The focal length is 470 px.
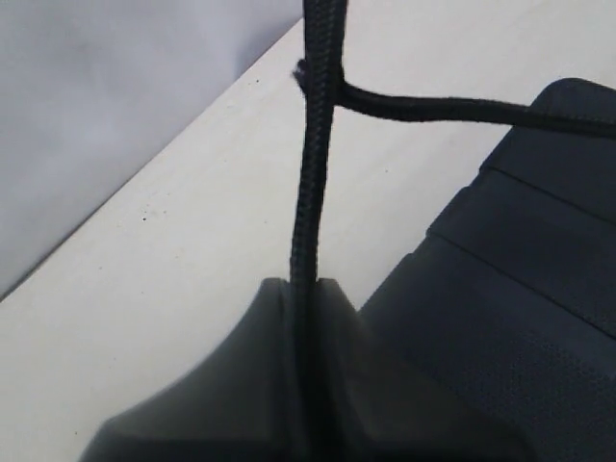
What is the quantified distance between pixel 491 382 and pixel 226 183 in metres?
0.23

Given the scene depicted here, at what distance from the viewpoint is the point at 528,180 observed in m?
0.19

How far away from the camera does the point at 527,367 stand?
0.15m

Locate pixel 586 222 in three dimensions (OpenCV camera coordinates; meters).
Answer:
(0.101, 0.005, 0.173)

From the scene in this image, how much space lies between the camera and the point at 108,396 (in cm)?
27.8

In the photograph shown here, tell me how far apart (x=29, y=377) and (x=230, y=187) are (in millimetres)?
177

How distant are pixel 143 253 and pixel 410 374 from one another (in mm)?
285

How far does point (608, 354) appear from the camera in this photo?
0.15 meters

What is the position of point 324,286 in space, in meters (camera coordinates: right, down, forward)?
(0.004, 0.018, 0.110)

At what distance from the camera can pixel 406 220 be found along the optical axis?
10.79 inches

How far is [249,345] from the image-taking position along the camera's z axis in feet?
0.27

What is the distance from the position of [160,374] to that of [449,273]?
18.1 centimetres

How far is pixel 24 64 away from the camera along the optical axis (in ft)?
0.94

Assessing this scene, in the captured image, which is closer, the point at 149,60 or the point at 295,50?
the point at 149,60

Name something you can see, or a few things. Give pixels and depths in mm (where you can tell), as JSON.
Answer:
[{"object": "case", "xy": [520, 288], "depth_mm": 168}, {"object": "cord", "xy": [311, 192]}]

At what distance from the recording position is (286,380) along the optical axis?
7.1 centimetres

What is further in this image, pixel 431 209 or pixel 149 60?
pixel 149 60

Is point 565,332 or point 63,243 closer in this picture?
point 565,332
